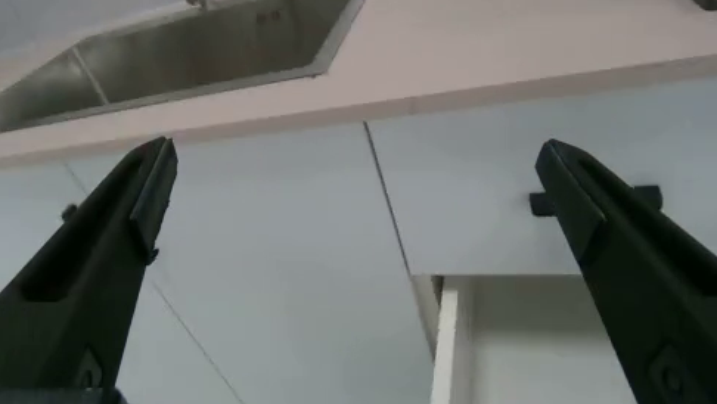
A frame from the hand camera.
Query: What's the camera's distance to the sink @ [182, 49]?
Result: Looks like 920 millimetres.
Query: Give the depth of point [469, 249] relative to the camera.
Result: I'd say 518 millimetres.
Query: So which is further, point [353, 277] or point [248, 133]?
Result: That's point [353, 277].
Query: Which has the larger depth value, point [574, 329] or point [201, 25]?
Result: Point [201, 25], by depth.
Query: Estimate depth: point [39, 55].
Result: About 1050 millimetres.
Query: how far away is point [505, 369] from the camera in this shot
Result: It's 634 millimetres away.
